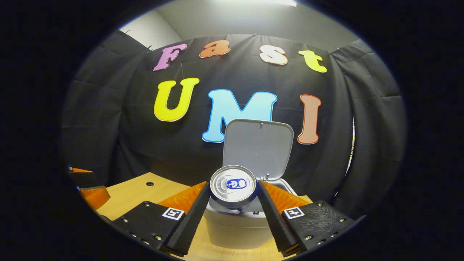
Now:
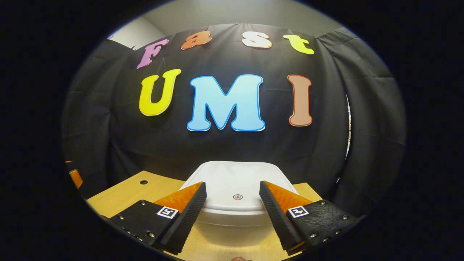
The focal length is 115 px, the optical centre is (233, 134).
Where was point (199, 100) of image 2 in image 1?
[216, 112]
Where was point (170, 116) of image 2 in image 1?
[185, 124]
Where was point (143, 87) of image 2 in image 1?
[159, 92]
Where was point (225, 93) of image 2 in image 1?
[241, 109]
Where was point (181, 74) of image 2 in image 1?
[199, 84]
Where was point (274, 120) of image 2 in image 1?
hidden
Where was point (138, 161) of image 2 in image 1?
[146, 162]
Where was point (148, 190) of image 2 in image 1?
[154, 193]
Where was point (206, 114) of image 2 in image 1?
[222, 127]
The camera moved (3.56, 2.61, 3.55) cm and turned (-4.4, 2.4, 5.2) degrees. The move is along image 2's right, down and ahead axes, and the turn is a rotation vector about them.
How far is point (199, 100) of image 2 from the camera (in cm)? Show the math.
Same point in image 1: (216, 112)
Lens distortion: too large to triangulate
Depth by eye ≈ 47.2 cm
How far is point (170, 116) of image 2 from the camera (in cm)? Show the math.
Same point in image 1: (185, 124)
Lens distortion: too large to triangulate
Depth by eye ≈ 50.2 cm
